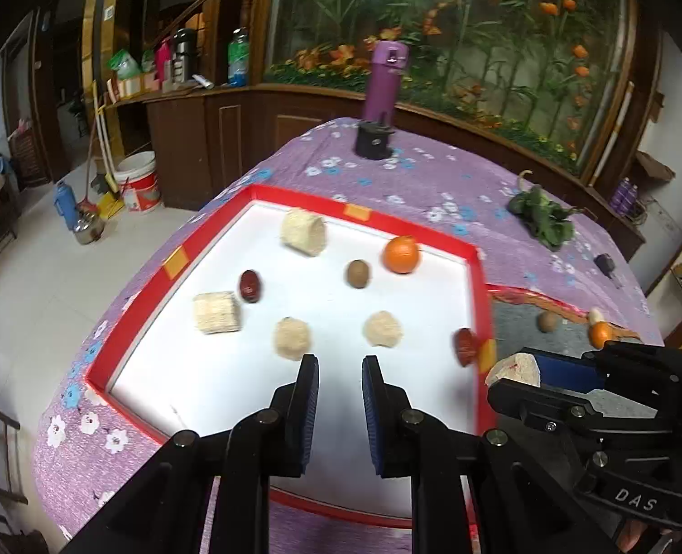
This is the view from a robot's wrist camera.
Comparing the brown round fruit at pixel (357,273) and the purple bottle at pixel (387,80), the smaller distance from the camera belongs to the brown round fruit.
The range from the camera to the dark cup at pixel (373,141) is 43.4 cm.
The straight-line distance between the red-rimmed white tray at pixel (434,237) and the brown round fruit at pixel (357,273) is 10.9 cm.
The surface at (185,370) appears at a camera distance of 16.2 cm.
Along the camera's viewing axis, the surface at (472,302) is 24.1 cm out.
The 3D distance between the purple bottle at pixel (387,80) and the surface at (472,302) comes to 43.0 cm.
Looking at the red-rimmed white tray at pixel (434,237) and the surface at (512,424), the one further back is the red-rimmed white tray at pixel (434,237).
